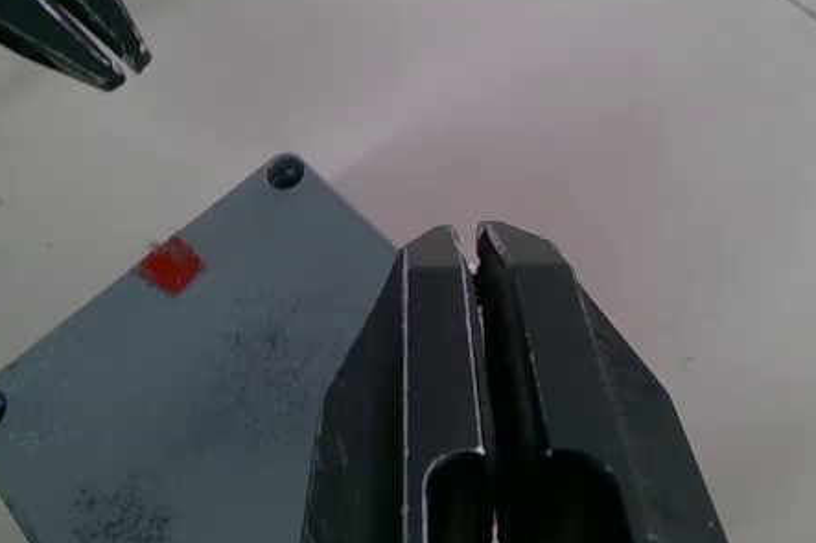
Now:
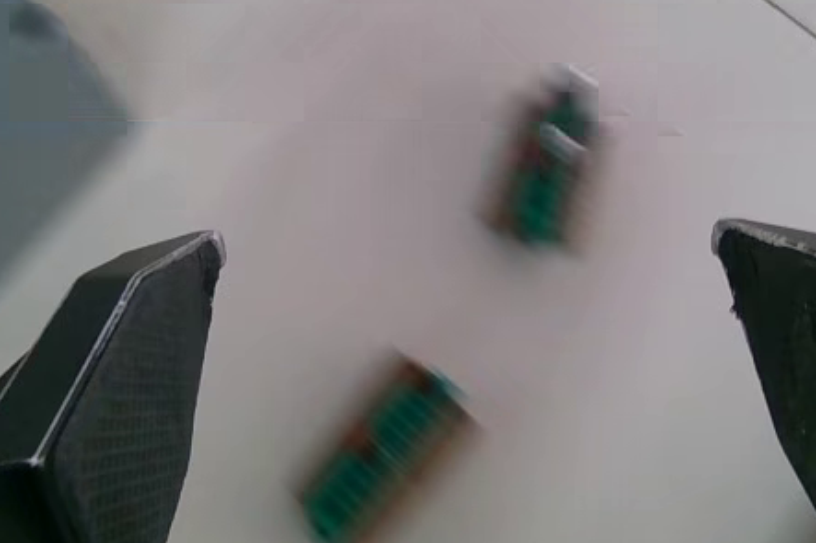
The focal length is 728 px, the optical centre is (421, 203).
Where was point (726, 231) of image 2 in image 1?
on the gripper
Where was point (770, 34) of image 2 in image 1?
out of view
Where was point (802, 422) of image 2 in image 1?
on the gripper
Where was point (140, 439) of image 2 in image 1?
on the gripper
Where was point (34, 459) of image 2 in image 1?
on the gripper
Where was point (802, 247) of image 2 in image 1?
on the gripper
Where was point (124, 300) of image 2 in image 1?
on the gripper
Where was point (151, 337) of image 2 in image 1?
on the gripper
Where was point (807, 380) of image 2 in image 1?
on the gripper
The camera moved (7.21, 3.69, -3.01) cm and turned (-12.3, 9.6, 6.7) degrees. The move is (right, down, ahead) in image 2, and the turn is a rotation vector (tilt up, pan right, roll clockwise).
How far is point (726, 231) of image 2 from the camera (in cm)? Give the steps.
Same point in image 1: it moves with the camera, so can't triangulate
Depth ≈ 9.9 cm
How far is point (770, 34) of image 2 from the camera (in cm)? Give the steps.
Same point in image 1: out of view, so can't triangulate
Depth ≈ 22.5 cm
